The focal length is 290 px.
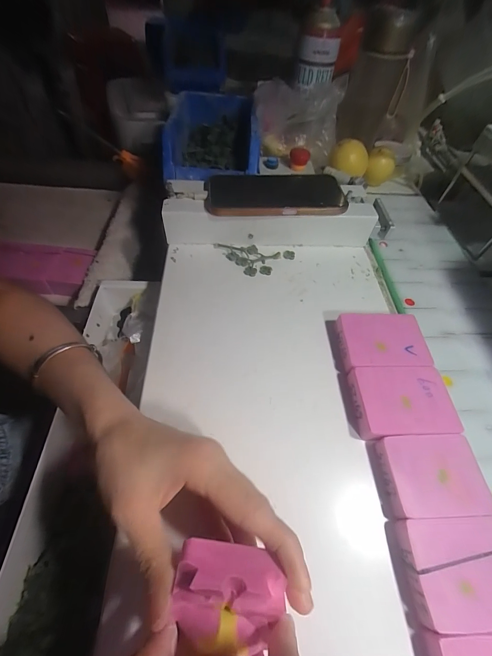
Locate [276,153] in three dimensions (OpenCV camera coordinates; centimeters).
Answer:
(4.5, -25.6, 42.6)

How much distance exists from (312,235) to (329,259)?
36 mm

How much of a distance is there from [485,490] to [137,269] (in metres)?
0.498

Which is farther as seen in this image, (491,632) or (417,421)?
(417,421)

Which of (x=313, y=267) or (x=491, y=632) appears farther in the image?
(x=313, y=267)

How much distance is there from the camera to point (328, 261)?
1.177 ft

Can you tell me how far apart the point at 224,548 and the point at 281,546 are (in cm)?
2.8

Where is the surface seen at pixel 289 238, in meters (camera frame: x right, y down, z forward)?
(0.055, -0.112, 0.362)

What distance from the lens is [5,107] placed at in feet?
2.990

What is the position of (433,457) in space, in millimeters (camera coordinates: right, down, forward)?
(141, 97, 218)

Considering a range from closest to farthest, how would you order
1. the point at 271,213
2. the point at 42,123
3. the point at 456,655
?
the point at 456,655, the point at 271,213, the point at 42,123

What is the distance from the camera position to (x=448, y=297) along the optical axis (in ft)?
1.068

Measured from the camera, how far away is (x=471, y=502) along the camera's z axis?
7.98 inches

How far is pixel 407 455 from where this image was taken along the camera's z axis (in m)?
0.219

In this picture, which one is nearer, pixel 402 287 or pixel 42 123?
pixel 402 287

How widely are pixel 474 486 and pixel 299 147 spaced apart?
0.432 metres

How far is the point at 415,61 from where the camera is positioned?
38.1 cm

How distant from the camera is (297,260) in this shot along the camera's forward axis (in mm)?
353

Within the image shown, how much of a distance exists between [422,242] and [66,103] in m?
1.187

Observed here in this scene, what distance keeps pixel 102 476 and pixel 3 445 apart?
23.3cm

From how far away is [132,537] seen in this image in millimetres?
148

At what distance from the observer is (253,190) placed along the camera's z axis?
1.206 feet

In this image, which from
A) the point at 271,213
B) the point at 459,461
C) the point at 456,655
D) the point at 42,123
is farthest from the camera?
the point at 42,123
